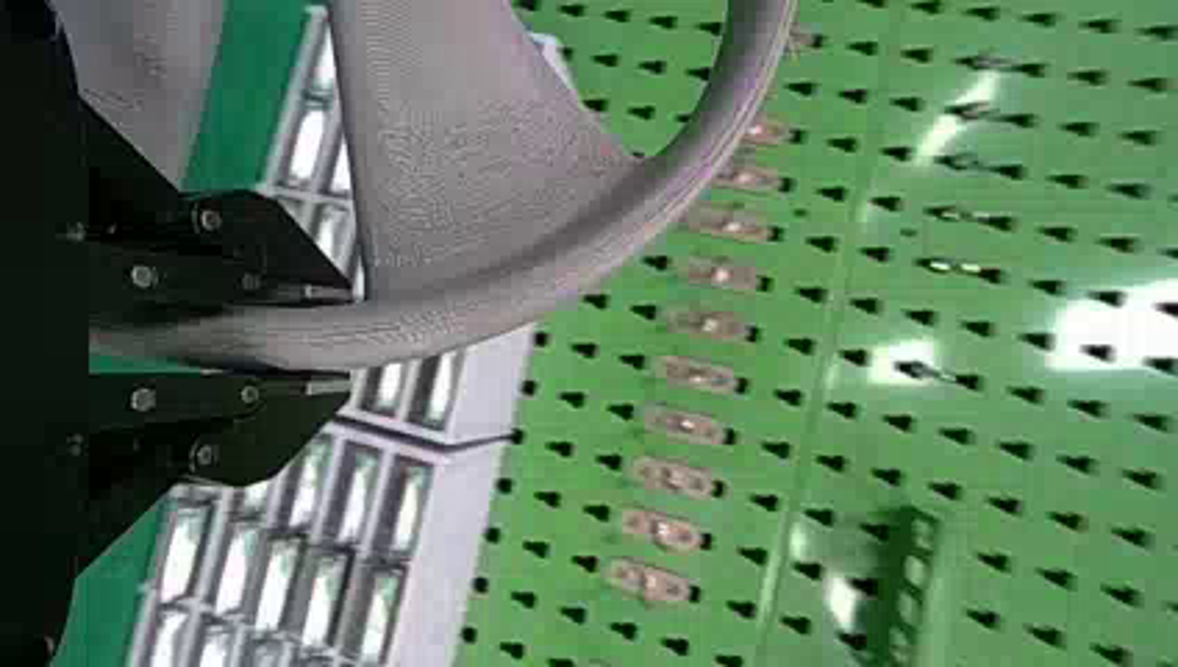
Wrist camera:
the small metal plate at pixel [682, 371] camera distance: 57.8 cm.
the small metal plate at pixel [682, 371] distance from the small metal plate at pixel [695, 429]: 5.7 cm.
